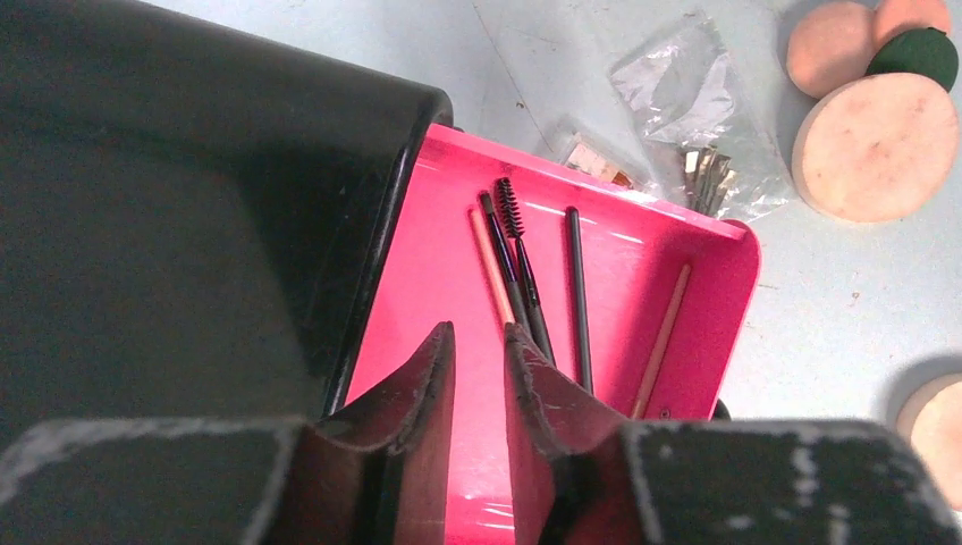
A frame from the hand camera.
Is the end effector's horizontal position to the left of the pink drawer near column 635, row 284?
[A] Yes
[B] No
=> [A] Yes
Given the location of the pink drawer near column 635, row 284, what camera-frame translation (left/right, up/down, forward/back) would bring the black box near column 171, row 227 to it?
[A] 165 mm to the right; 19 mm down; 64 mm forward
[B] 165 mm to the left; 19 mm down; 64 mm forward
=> [A] 165 mm to the right; 19 mm down; 64 mm forward
